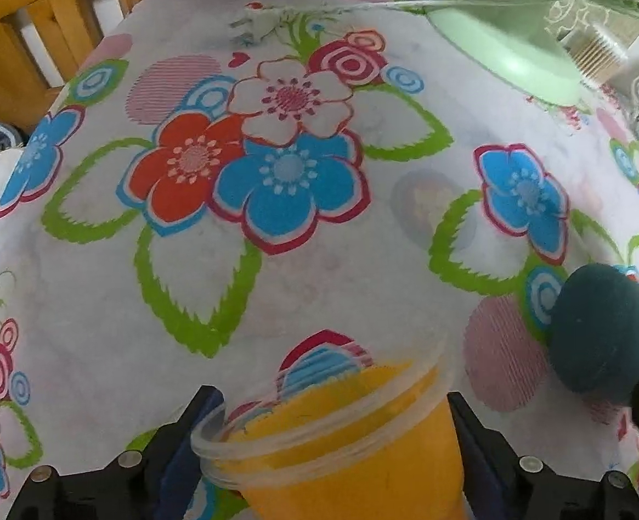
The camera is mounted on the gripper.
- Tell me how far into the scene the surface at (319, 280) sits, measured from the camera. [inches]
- Looks like 5.6 in.
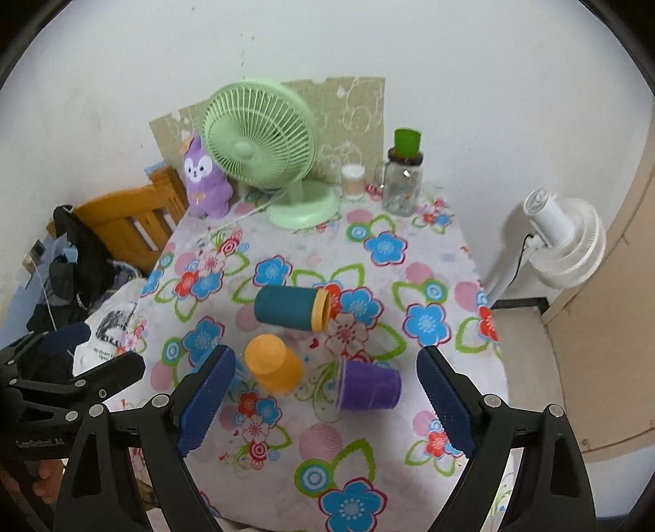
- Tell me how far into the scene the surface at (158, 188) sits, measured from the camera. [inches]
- Looks like 22.5 in.
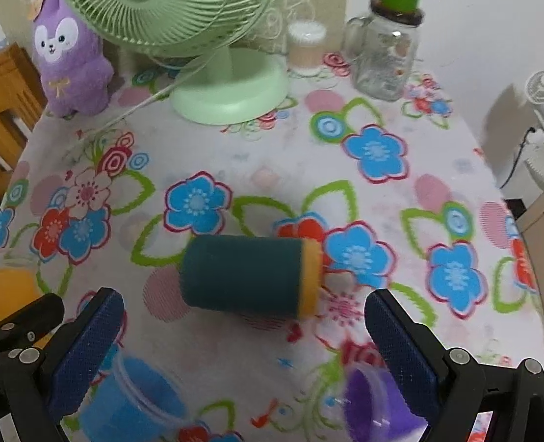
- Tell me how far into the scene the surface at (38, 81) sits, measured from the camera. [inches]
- Looks like 15.5 in.
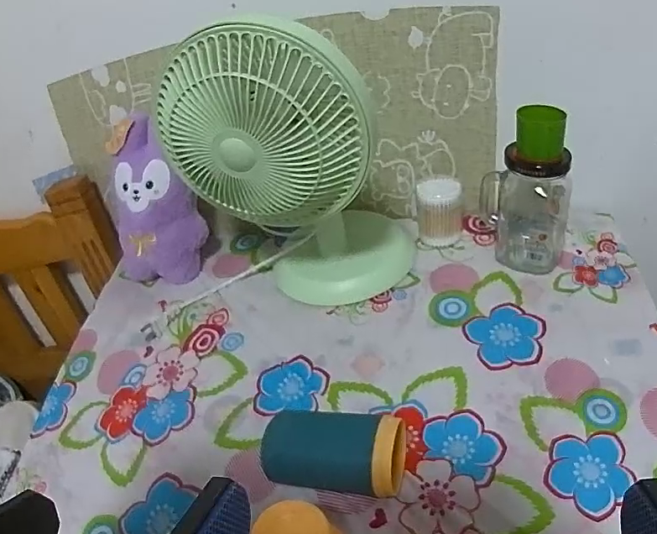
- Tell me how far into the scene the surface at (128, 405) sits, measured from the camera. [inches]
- Looks like 20.6 in.
